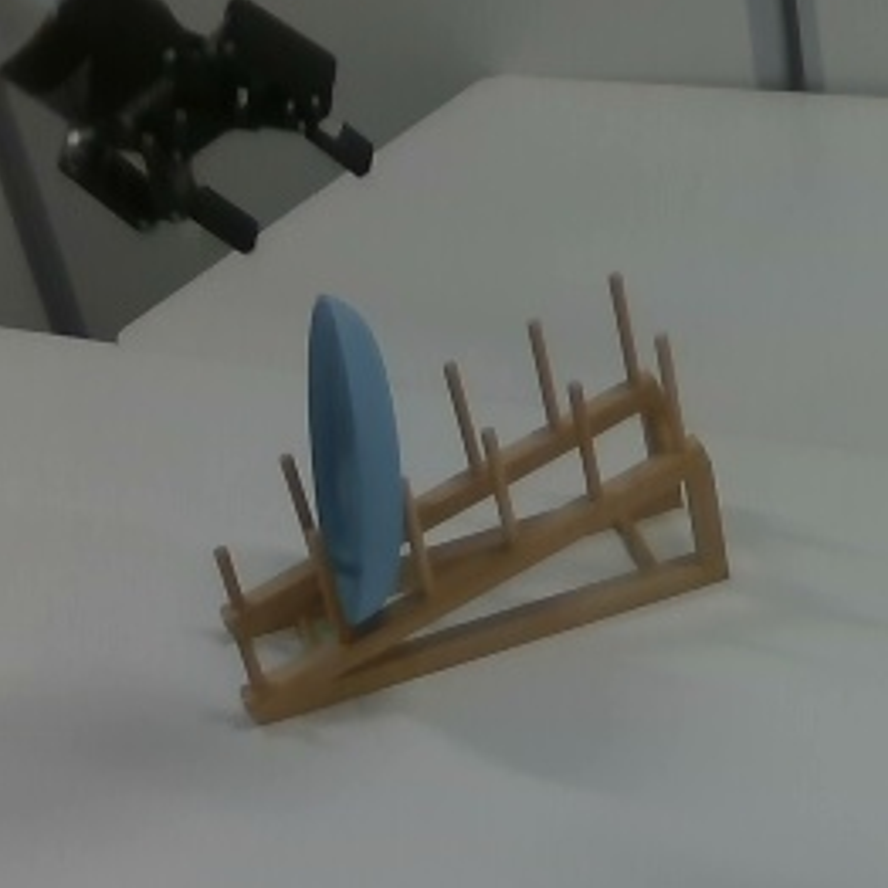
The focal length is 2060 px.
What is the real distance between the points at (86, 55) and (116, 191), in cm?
11.1
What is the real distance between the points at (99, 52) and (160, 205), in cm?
12.4
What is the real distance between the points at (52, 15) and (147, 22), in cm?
4.4
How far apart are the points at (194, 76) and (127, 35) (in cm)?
4.0
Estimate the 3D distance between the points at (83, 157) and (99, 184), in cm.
1.8
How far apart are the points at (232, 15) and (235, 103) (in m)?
0.05
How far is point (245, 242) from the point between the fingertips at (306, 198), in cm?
4.4
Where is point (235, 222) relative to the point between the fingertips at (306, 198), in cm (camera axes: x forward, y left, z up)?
1.4, 4.1, -1.0
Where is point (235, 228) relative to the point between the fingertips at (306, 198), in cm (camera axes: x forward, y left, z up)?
1.2, 4.0, -1.4
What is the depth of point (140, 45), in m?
0.97
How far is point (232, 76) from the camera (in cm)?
101.6
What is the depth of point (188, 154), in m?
1.04
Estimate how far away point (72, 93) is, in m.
0.97
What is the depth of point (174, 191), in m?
1.06
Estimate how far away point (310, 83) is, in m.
1.00
